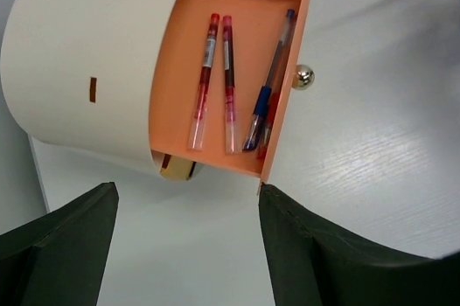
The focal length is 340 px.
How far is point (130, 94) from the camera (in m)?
0.288
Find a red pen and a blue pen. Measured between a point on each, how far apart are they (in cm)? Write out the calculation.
Red pen: pixel (198, 128), depth ~ 33.4 cm
Blue pen: pixel (261, 106), depth ~ 32.6 cm
Gap across the image ~ 6.4 cm
Depth gap = 33.4 - 32.6 = 0.8 cm
Distance = sqrt(gap across the image**2 + depth gap**2) = sqrt(6.4**2 + 0.8**2) = 6.4 cm
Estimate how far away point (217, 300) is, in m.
0.480
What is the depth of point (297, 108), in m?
0.500
